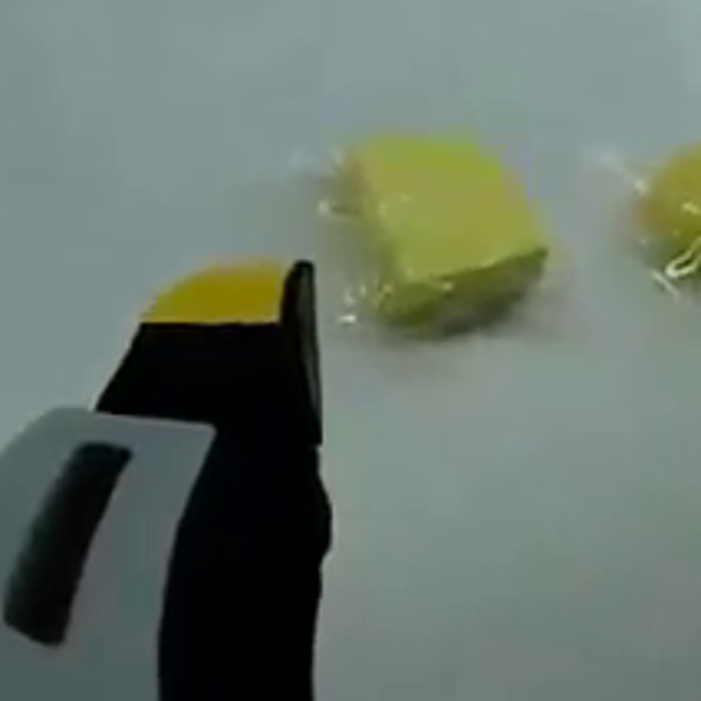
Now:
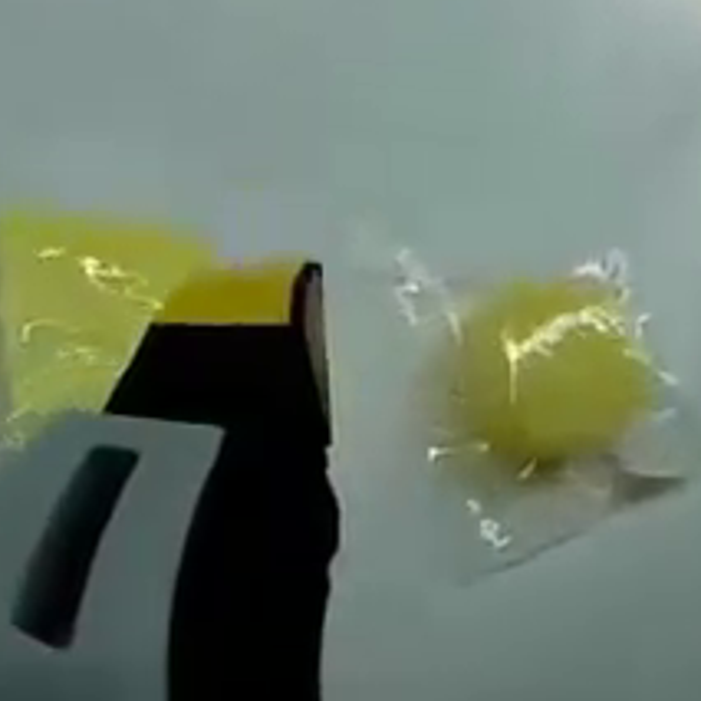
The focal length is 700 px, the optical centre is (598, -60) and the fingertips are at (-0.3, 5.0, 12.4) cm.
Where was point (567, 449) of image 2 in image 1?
out of view
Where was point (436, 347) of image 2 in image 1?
[625, 198]
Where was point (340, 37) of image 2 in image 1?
[523, 44]
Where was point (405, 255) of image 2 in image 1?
[603, 153]
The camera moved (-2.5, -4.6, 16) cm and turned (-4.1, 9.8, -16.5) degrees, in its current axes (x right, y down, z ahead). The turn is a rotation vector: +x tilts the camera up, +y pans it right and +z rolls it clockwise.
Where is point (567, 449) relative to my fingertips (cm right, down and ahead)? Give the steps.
In image 1: out of view, so can't triangulate
Depth ≈ 20.7 cm
Right of the camera ≈ -1.1 cm
Down from the camera ≈ 18.7 cm
Offset = (right, down, depth) − fingertips = (-1.1, 18.7, 20.7) − (-0.3, 5.0, 12.4) = (-0.8, 13.7, 8.3) cm
Between the fingers? no
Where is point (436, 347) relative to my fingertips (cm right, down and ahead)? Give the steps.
In image 1: (625, 198)
Lens distortion: too large to triangulate
Depth ≈ 24.0 cm
Right of the camera ≈ -6.5 cm
Down from the camera ≈ 16.3 cm
Offset = (right, down, depth) − fingertips = (-6.5, 16.3, 24.0) − (-0.3, 5.0, 12.4) = (-6.2, 11.3, 11.6) cm
Between the fingers? no
